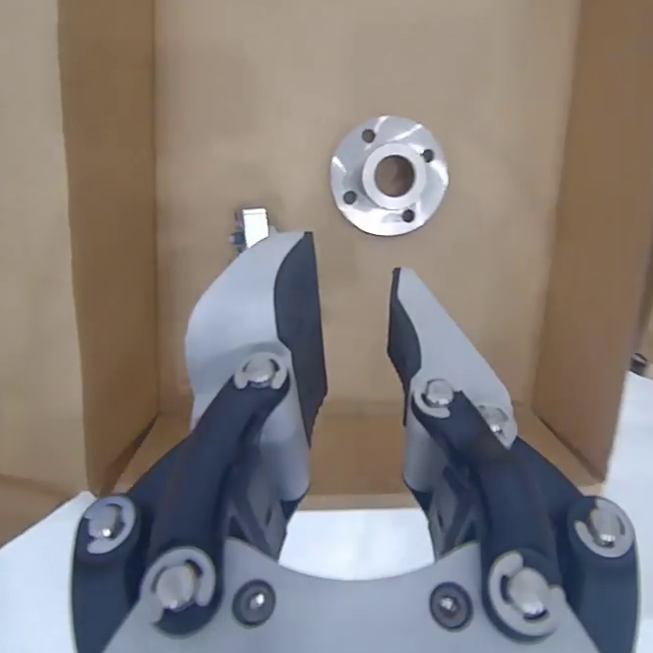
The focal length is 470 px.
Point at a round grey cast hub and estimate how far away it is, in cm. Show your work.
Pixel: (387, 175)
Edges: (359, 125), (417, 227)
Apparent size = √((417 - 359)² + (227 - 125)²) = 117 px
Actual size ≈ 5.6 cm
Distance from the camera = focal length · actual size / apparent size = 470 · 5.6 / 117 = 22.5 cm
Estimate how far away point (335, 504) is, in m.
0.195
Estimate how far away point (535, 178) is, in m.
0.237
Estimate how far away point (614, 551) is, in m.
0.070
